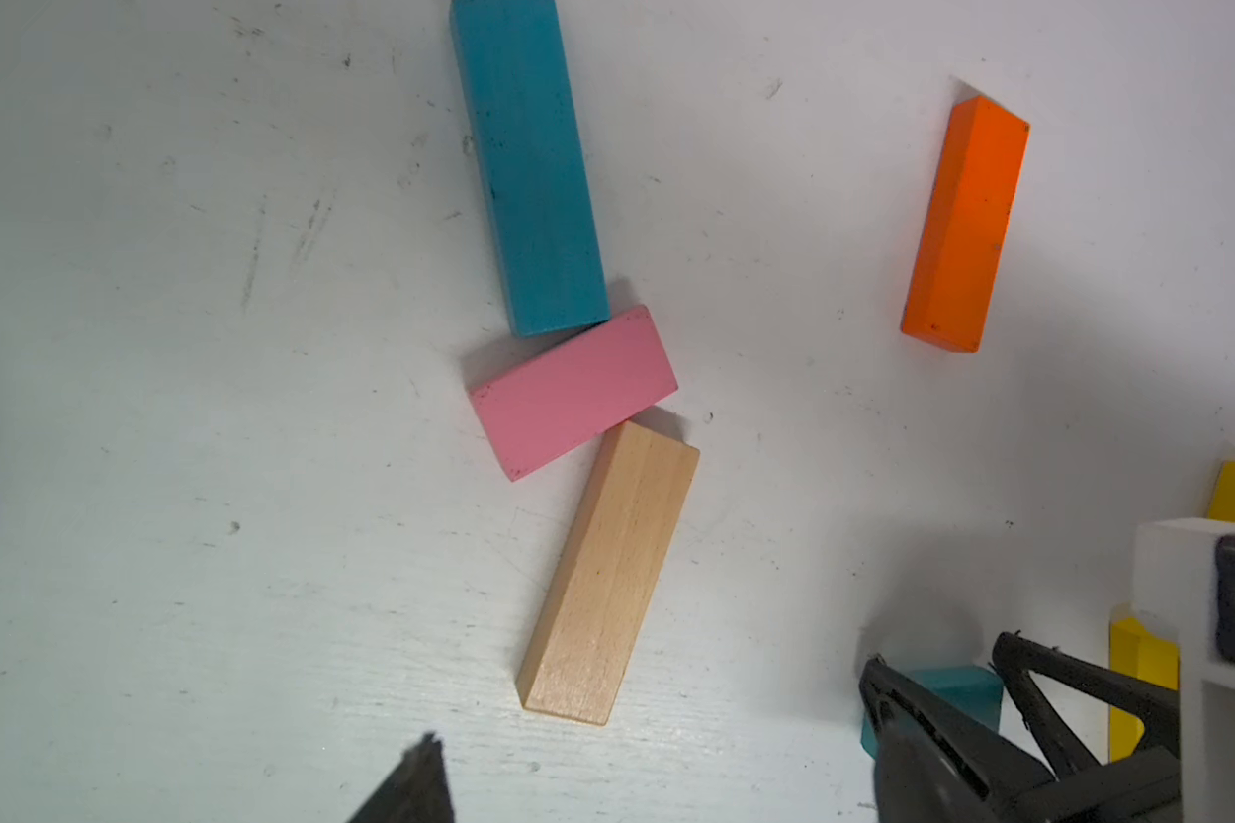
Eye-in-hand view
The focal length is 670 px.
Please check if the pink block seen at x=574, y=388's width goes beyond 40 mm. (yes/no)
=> No.
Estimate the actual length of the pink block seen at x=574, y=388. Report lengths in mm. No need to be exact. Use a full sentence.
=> The object referred to as the pink block seen at x=574, y=388 is roughly 59 mm long.
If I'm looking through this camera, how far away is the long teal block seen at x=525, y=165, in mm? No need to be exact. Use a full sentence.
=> The z-distance from the camera to the long teal block seen at x=525, y=165 is 191 mm.
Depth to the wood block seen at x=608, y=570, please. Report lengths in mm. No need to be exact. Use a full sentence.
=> Relative to the camera, the wood block seen at x=608, y=570 sits at a depth of 209 mm.
